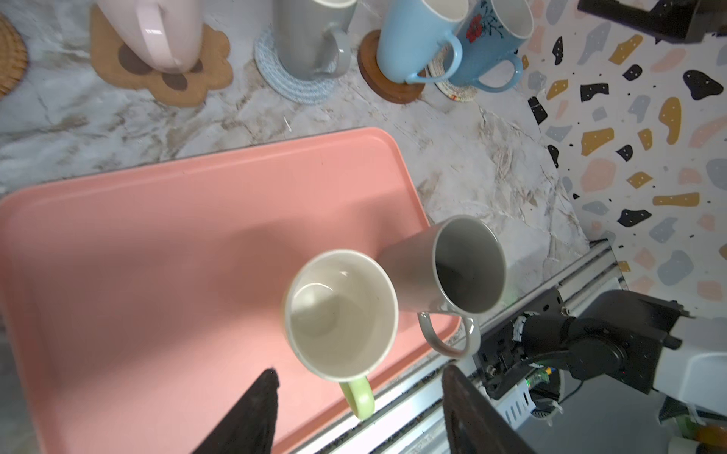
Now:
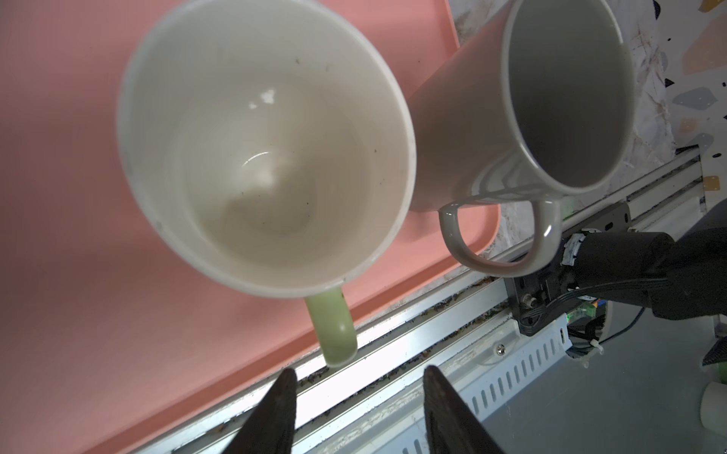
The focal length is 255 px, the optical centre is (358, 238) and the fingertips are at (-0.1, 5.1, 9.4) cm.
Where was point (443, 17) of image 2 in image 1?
[409, 188]
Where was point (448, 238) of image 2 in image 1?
[425, 331]
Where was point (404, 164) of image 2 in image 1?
[393, 311]
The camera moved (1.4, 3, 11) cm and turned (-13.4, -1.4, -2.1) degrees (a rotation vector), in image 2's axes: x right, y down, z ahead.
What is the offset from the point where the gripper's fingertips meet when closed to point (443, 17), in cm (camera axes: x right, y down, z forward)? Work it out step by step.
Match in image 1: (409, 188)
Lens distortion: small, but non-square pixels can throw off triangulation
Estimated depth ≈ 20.6 cm
Right of the camera ≈ 6.8 cm
Down from the camera ≈ -16.7 cm
From the fingertips = (right, down, depth) - fingertips = (6.8, -16.7, 20.6) - (-0.1, 5.1, 9.4) = (6.9, -21.8, 11.2) cm
Would closing now pinch that exact spot? no
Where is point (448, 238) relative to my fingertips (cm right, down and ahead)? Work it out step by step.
Match in image 1: (425, 331)
Lens distortion: small, but non-square pixels can throw off triangulation
Estimated depth ≈ 17.7 cm
Right of the camera = (x - centre x) × depth / focal length = (448 - 358) × 17.7 / 255 = 6.2 cm
Down from the camera = (y - centre y) × depth / focal length = (238 - 238) × 17.7 / 255 = 0.0 cm
From the fingertips = (right, down, depth) - fingertips = (6.2, 0.0, 17.7) - (-0.1, 5.1, 9.4) = (6.3, -5.1, 8.3) cm
Would closing now pinch that exact spot? no
